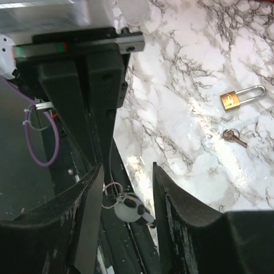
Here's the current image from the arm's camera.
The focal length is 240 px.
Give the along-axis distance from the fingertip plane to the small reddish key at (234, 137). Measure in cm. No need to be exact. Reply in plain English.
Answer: Looks like 18 centimeters.
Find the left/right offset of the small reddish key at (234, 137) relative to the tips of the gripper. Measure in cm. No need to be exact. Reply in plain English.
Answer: It comes to 17 centimeters right.
